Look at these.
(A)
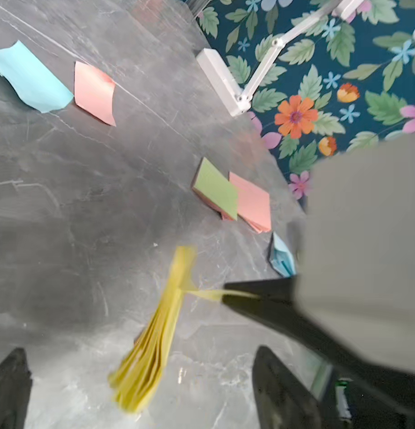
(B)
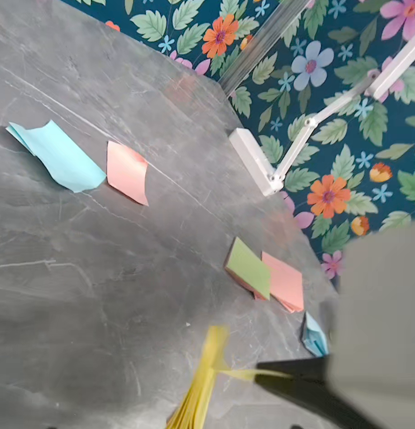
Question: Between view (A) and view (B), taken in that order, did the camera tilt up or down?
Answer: Up.

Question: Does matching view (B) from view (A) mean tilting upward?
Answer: Yes.

